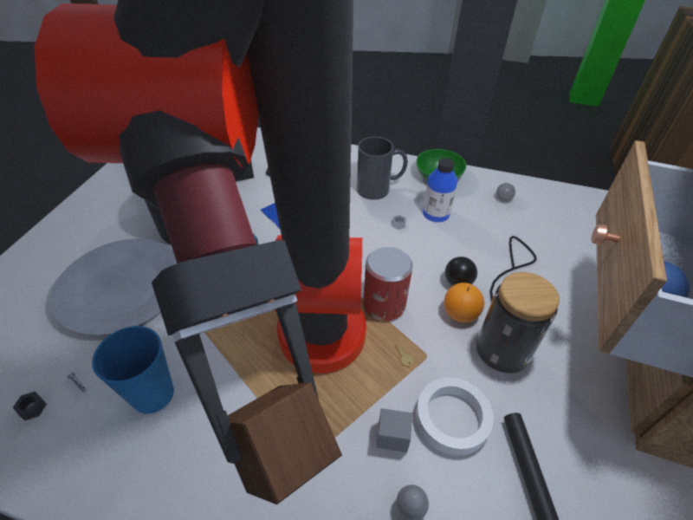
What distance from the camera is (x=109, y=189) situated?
1.007 metres

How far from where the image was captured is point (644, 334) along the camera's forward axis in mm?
508

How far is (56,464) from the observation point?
60.7 cm

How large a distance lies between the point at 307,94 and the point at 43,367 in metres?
0.635

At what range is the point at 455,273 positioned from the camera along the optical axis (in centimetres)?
78.8

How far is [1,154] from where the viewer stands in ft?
7.328

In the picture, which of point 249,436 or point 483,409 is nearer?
point 249,436

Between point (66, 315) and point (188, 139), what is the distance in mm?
610

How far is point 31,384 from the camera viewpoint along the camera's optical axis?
0.686 metres

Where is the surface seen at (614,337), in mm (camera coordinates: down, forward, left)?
(88, 523, -305)

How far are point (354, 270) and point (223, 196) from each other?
299mm

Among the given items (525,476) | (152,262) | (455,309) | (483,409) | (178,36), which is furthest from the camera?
(152,262)

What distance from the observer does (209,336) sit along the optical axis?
747mm

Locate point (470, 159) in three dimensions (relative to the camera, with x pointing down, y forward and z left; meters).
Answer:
(-0.439, 2.015, -0.546)

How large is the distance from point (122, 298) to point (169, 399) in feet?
0.749

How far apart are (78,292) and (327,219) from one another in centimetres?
55.9

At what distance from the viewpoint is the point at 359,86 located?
2.767m

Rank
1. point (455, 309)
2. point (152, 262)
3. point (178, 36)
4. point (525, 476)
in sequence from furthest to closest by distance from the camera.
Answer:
point (152, 262)
point (455, 309)
point (525, 476)
point (178, 36)

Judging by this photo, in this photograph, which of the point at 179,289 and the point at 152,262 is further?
the point at 152,262

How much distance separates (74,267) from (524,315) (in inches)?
30.00

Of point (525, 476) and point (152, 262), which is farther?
point (152, 262)

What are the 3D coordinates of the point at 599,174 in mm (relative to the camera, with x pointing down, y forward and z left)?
(-404, 2175, -1201)

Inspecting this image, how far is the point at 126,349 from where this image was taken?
2.096ft
